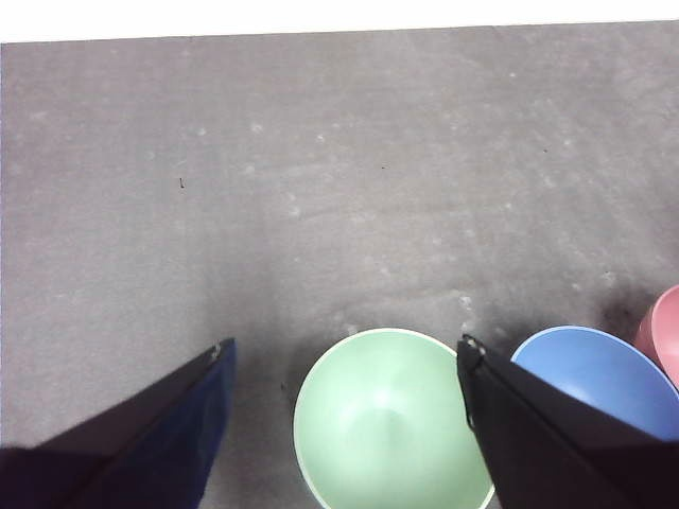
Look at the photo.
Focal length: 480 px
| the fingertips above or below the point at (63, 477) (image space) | above |
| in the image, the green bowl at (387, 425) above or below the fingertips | below |
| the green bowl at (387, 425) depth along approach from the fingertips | 21.7 cm |
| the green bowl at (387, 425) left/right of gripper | right |
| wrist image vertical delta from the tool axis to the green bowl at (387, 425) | 20.6 cm down |
